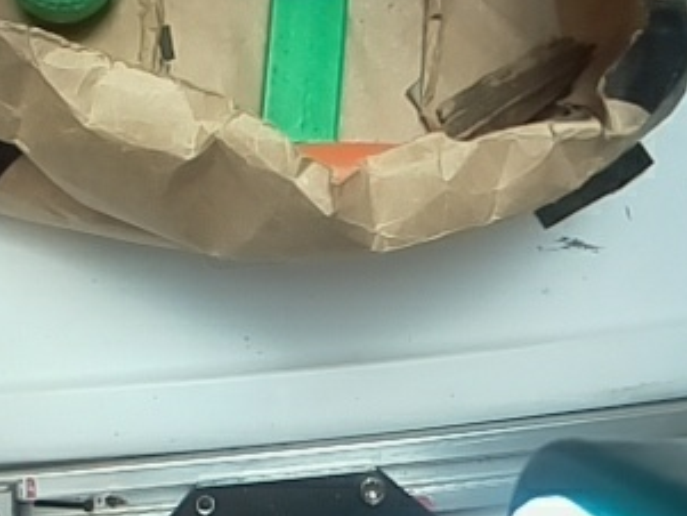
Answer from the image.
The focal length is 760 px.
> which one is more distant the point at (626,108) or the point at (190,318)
The point at (190,318) is further.
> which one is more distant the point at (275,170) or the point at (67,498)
The point at (67,498) is further.
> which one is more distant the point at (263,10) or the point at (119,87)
The point at (263,10) is further.
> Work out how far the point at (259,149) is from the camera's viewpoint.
Maybe 17.5 cm.
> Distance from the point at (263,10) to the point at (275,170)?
Estimated: 14.0 cm.
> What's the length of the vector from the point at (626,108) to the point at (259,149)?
About 8.9 cm.
